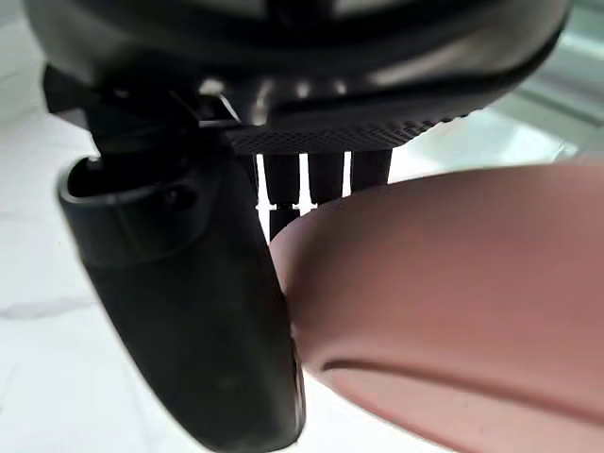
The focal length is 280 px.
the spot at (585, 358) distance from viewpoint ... 71 millimeters
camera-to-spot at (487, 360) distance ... 70 millimeters
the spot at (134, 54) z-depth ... 47 millimeters
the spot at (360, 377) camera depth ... 90 millimeters
